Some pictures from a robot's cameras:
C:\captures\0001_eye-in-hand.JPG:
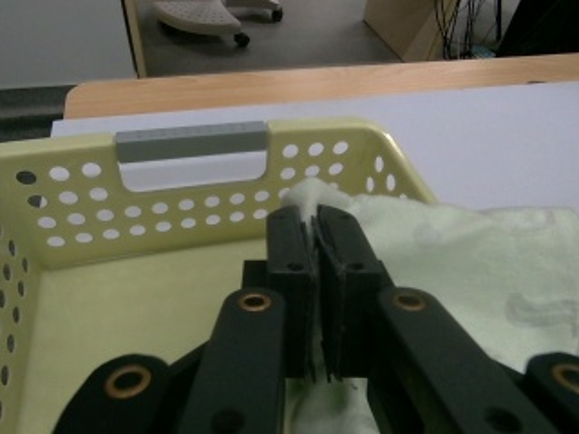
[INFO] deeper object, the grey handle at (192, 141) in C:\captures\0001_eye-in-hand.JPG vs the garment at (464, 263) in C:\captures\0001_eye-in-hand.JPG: The grey handle
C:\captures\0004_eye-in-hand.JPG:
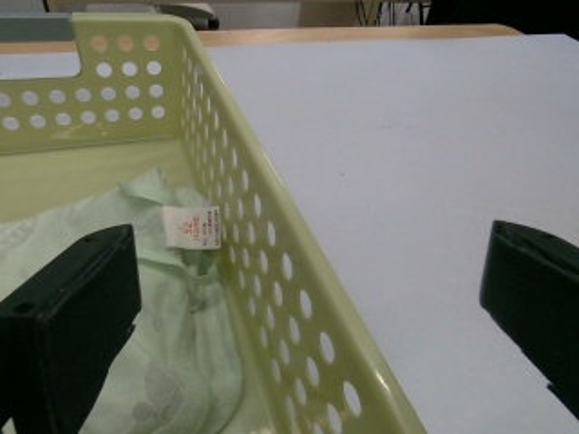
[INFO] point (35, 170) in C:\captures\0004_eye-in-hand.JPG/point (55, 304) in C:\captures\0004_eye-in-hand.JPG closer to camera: Point (55, 304) in C:\captures\0004_eye-in-hand.JPG
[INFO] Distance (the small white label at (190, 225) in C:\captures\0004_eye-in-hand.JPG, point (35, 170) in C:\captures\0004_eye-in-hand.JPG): 129 millimeters
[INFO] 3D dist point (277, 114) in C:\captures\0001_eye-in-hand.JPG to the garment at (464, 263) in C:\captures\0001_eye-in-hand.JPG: 288 millimeters
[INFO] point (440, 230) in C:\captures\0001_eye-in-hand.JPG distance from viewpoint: 99 millimeters
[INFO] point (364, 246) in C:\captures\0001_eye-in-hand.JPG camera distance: 85 millimeters
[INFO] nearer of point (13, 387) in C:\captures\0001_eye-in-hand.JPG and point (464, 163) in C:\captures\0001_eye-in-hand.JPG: Point (13, 387) in C:\captures\0001_eye-in-hand.JPG
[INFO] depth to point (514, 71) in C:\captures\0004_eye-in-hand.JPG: 474 millimeters
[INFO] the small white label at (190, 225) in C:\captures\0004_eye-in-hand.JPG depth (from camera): 185 millimeters
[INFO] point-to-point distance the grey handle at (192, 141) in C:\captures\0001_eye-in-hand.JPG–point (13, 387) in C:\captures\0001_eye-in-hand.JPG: 143 millimeters
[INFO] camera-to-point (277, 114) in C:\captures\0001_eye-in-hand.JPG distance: 361 millimeters
